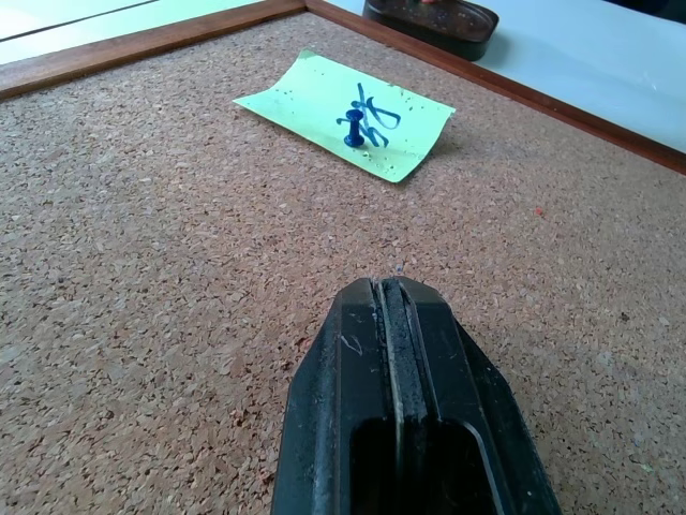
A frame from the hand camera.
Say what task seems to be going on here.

Pinning or unpinning a note on a corkboard

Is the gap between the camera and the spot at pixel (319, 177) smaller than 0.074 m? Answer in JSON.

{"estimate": false}

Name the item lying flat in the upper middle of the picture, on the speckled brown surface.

It is a light green paper note with blue handwriting on it.

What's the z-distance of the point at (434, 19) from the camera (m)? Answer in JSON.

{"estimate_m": 0.288}

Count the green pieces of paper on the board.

Just one

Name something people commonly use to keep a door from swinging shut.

A doorstop

